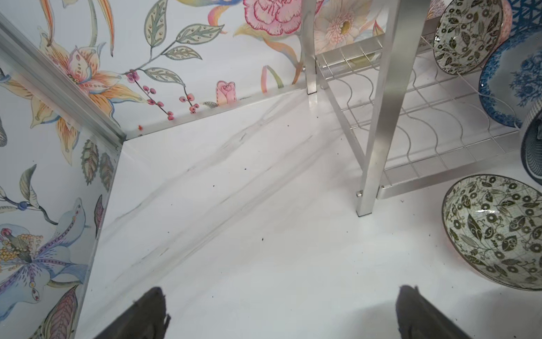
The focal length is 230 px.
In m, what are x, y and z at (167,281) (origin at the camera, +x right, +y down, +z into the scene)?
(-0.150, 0.152, 0.351)

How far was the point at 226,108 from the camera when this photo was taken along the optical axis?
54.6 cm

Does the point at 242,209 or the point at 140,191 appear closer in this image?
the point at 242,209

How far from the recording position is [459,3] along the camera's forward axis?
370 mm

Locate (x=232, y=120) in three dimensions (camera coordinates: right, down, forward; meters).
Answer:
(-0.080, -0.097, 0.497)

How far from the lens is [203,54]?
470mm

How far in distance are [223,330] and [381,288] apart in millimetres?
203

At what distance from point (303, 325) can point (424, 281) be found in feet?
0.506

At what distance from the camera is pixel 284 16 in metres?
0.441

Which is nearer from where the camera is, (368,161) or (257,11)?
(368,161)

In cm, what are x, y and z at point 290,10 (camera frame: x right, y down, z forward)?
(3.7, -27.8, 43.4)

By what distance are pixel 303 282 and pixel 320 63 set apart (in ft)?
1.208

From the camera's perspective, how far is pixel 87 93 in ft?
1.614

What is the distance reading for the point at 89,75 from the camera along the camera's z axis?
1.528 ft

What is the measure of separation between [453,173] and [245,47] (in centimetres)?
40.9

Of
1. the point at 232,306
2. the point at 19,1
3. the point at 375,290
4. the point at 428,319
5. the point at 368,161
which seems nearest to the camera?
the point at 428,319

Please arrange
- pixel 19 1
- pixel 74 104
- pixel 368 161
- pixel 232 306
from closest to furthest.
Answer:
pixel 368 161, pixel 232 306, pixel 19 1, pixel 74 104

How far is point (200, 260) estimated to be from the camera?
357 mm

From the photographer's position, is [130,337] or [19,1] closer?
[130,337]

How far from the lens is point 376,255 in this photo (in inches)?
11.88

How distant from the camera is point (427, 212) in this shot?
31.3 cm

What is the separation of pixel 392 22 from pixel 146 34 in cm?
44.0

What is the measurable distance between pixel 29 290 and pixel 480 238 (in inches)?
24.34
